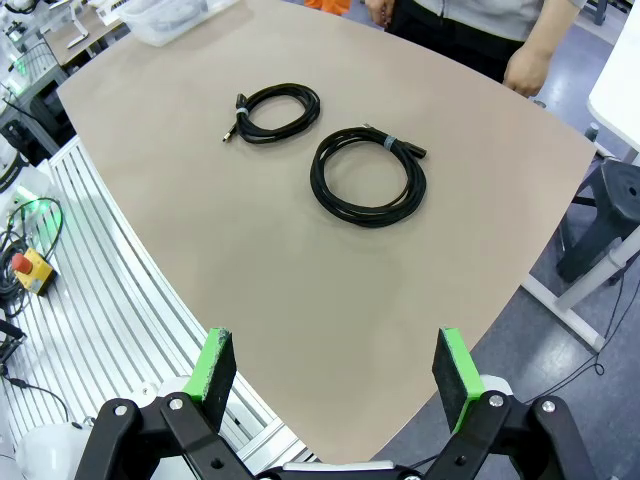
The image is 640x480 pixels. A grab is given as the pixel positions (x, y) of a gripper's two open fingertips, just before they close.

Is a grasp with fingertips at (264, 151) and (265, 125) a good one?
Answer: Yes

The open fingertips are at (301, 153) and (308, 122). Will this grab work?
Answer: No

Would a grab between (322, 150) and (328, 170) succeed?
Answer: No

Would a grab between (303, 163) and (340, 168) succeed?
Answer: Yes

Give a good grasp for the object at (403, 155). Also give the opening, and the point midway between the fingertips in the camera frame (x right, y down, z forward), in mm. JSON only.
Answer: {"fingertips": [[398, 177], [433, 176]], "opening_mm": 47, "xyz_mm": [122, -91, 453]}

